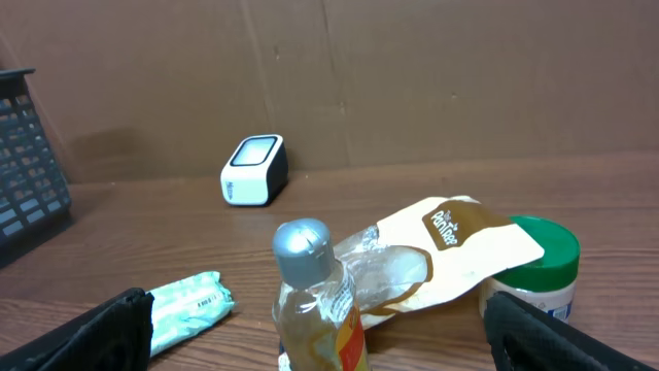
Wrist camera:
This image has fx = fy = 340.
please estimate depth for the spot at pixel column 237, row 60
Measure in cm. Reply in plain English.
Relative to the camera, the spot at pixel column 237, row 60 sits at a depth of 62.1 centimeters.
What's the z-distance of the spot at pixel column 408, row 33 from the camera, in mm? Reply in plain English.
The spot at pixel column 408, row 33 appears at a camera distance of 523 millimeters.
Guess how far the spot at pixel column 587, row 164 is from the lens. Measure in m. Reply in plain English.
The estimated depth of the spot at pixel column 587, row 164 from the camera is 0.497 meters.
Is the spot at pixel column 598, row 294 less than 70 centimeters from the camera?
Yep
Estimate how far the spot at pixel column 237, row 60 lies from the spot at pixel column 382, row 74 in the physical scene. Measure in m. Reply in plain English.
The spot at pixel column 382, row 74 and the spot at pixel column 237, row 60 sit about 0.271 meters from each other.
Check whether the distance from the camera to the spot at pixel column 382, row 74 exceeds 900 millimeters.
Nope
